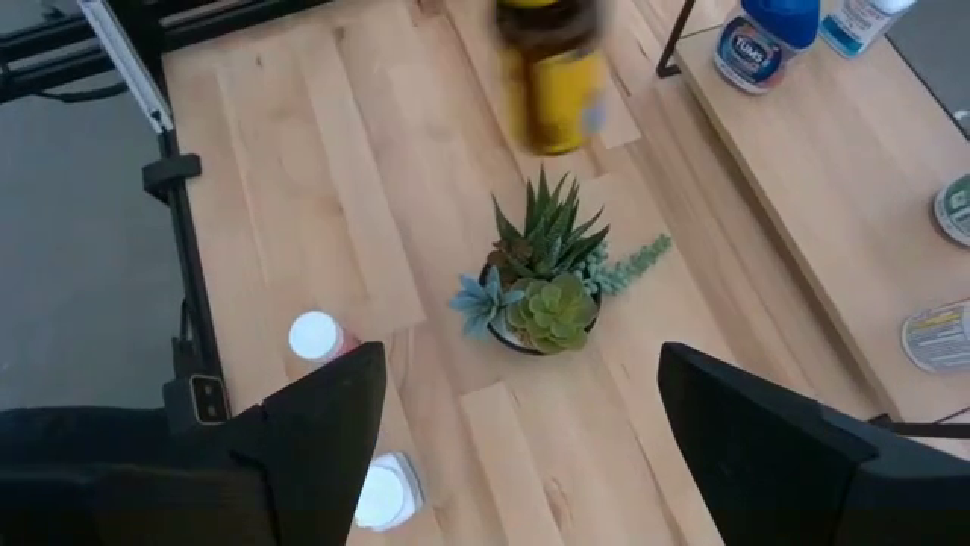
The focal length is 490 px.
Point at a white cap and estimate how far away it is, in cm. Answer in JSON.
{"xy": [314, 332], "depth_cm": 38.9}
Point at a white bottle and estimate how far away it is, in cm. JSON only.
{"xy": [846, 38], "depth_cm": 46.7}
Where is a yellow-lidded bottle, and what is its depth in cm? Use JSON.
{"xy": [547, 28], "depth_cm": 27.6}
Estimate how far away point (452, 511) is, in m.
0.416
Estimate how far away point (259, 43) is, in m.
0.578
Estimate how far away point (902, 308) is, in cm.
40.7
